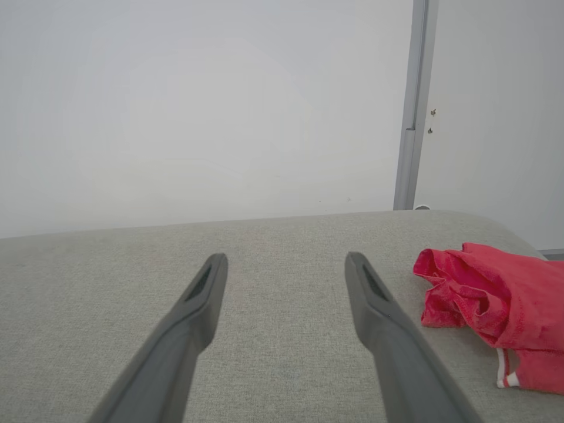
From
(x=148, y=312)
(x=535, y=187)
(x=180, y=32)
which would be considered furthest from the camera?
(x=535, y=187)

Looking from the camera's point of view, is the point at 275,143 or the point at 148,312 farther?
the point at 275,143

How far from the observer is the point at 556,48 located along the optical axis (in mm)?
522

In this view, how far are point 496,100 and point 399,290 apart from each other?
502 millimetres

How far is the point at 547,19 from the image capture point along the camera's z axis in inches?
19.75

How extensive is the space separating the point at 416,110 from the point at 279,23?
310 mm

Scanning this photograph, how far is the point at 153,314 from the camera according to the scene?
300mm

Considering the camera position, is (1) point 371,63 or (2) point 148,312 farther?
(1) point 371,63

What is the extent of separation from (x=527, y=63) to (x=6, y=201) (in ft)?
3.813

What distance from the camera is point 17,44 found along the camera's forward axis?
52.0cm

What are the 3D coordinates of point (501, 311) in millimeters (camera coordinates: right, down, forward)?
(152, 70, 200)

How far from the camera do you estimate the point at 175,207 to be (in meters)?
0.677

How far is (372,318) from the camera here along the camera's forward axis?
8.0 centimetres

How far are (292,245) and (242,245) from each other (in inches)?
2.77

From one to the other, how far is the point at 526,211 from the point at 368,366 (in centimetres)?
68.1

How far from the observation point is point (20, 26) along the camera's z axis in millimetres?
506

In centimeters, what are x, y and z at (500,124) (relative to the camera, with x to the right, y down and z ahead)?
(44.6, -17.8, 58.8)

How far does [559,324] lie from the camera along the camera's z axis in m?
0.192

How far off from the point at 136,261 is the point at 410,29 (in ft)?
1.953

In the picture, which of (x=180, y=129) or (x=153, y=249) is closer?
(x=153, y=249)

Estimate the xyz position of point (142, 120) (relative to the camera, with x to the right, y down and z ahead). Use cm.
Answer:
(-28.4, -18.6, 58.7)

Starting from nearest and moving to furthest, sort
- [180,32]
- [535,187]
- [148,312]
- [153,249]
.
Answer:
[148,312], [153,249], [180,32], [535,187]

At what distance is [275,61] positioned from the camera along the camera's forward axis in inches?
21.21
